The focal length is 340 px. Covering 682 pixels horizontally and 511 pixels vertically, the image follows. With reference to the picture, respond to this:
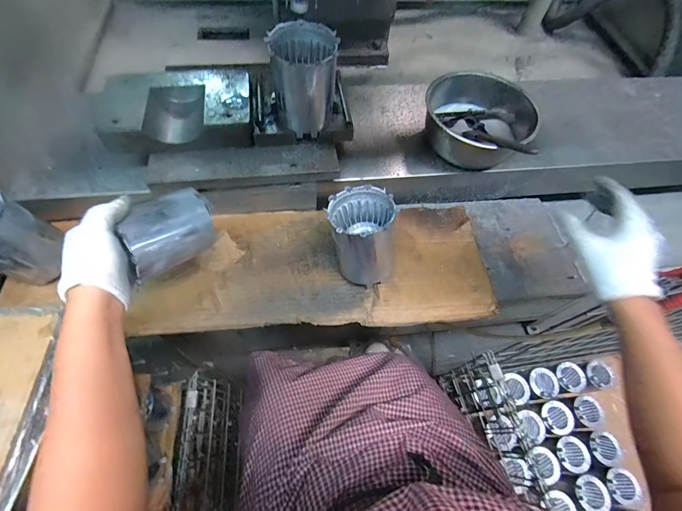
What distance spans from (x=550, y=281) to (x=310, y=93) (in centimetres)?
47.8

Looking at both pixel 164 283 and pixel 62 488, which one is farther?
pixel 164 283

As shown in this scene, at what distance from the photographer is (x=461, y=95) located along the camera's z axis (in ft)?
2.081

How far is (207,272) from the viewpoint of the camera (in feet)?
1.725

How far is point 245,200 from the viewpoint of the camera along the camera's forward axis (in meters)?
0.563

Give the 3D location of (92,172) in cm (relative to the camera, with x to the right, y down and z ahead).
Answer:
(-39.9, -13.3, 54.3)

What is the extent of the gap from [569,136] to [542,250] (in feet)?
0.905

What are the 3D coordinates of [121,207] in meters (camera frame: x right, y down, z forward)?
(-0.230, -0.050, 0.354)

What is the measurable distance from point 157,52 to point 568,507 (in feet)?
5.193

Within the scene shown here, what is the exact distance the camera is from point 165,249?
0.394 m

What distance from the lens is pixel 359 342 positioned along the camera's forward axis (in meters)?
1.149

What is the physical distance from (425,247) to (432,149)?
7.16 inches

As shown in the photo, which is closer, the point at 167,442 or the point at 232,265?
the point at 232,265

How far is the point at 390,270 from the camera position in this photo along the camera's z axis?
52.8 centimetres

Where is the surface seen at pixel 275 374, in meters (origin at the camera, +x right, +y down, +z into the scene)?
(-0.127, 0.230, 0.654)

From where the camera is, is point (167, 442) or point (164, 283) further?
point (167, 442)

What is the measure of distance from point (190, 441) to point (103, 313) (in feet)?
1.762

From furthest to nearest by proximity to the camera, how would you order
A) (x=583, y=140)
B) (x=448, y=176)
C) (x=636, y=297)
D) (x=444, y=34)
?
1. (x=444, y=34)
2. (x=583, y=140)
3. (x=448, y=176)
4. (x=636, y=297)

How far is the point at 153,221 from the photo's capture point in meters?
0.386

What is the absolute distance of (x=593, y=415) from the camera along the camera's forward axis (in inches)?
37.20

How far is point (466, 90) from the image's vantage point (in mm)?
624

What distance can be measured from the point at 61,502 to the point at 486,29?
138.5 cm

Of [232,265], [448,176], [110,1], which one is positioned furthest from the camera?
[110,1]
